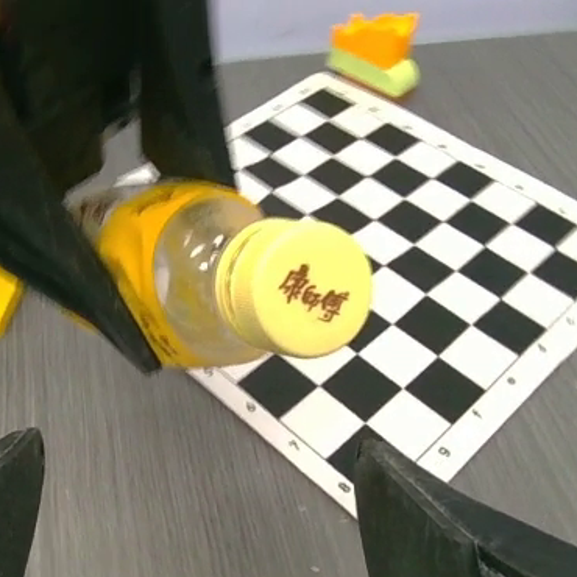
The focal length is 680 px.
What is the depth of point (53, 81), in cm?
20.8
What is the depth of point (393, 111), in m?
0.596
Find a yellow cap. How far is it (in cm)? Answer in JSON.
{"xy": [293, 279], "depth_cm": 14.5}
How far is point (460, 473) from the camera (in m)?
0.383
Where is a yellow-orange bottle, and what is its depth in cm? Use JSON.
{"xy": [244, 283], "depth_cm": 14.8}
